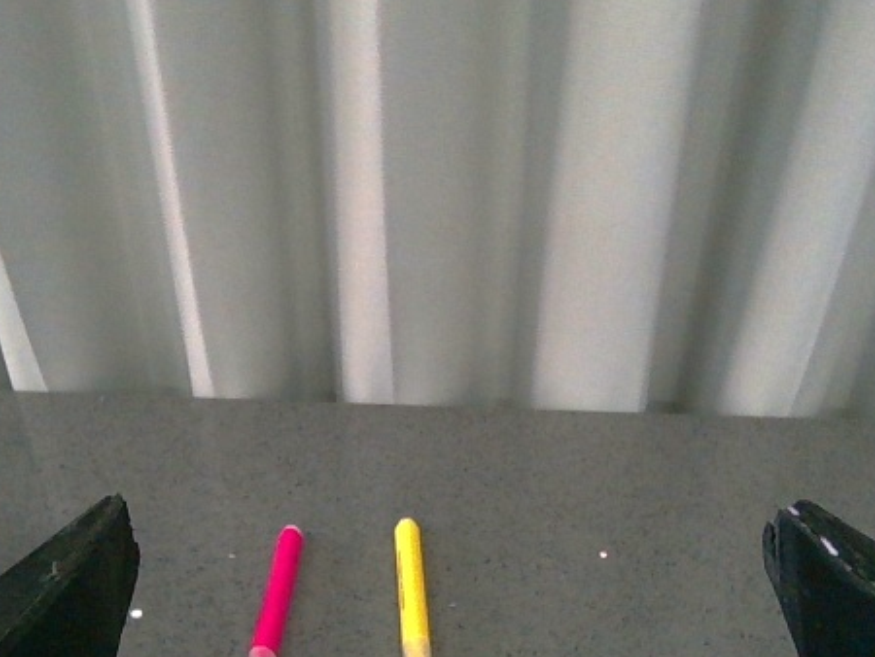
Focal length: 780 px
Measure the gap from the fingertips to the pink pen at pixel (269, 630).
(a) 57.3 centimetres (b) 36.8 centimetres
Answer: (b) 36.8 centimetres
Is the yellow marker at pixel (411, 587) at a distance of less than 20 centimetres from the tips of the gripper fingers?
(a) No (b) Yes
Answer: (a) No
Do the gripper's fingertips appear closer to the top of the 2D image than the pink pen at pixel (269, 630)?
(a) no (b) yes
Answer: (b) yes
